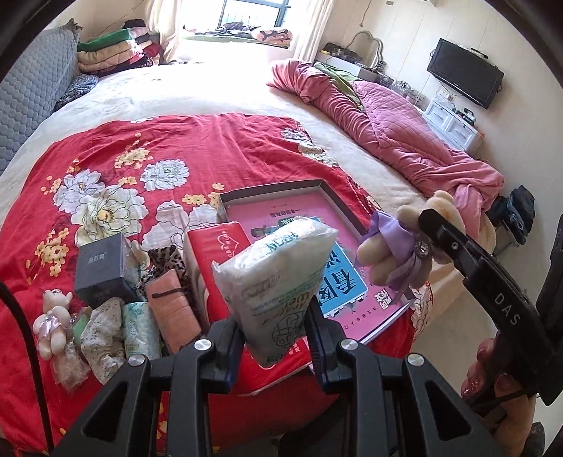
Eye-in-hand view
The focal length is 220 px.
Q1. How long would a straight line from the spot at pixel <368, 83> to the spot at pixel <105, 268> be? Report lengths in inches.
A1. 52.6 inches

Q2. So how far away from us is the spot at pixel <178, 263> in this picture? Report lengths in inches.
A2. 8.5 inches

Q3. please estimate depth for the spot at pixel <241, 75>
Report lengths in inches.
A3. 43.8 inches

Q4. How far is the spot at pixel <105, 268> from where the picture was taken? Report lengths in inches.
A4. 7.7 inches

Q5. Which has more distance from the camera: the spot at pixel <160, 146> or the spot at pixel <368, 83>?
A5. the spot at pixel <368, 83>

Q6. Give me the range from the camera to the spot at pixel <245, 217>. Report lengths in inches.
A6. 14.6 inches

